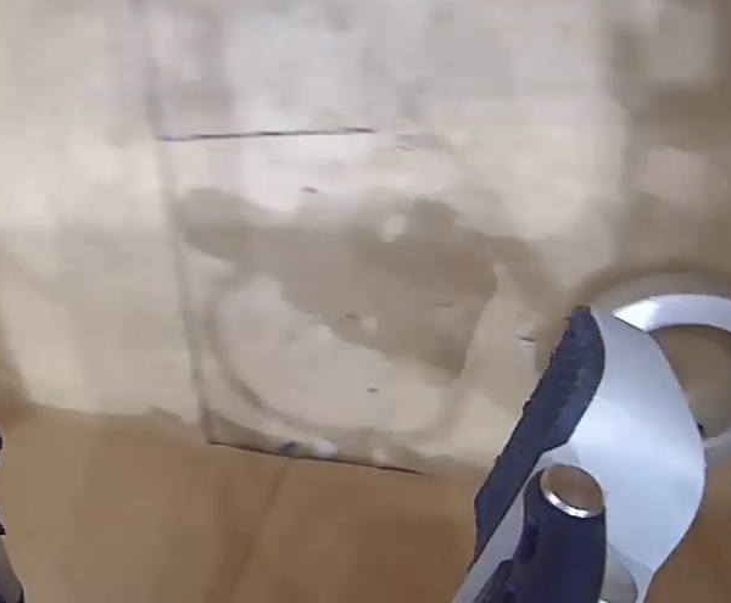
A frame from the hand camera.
For my depth test, please say which of pixel (107, 385) and pixel (252, 77) is the farther object.
pixel (107, 385)
For my depth test, please say which of pixel (250, 483) and pixel (525, 357) is the farther object.
pixel (250, 483)
From pixel (252, 77), how far is pixel (107, 385)? I need it in mm.
129
